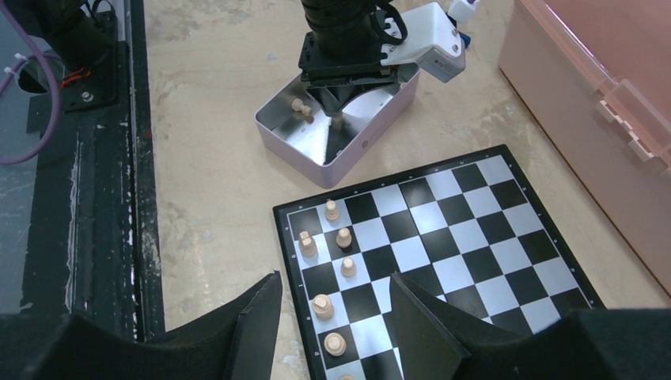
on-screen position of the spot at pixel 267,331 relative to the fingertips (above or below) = below
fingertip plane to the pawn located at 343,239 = 14.1 cm
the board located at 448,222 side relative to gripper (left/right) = right
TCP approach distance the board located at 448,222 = 16.6 cm
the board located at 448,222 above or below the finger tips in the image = above
